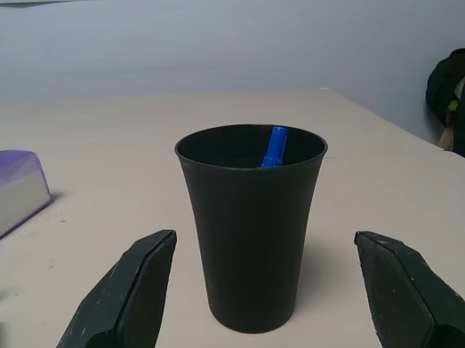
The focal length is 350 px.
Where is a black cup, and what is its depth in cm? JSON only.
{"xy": [251, 231], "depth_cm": 17.5}
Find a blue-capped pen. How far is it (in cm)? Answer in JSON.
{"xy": [276, 146], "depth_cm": 21.1}
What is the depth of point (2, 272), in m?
0.284
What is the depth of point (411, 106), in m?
1.321
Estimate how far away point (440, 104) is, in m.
1.257
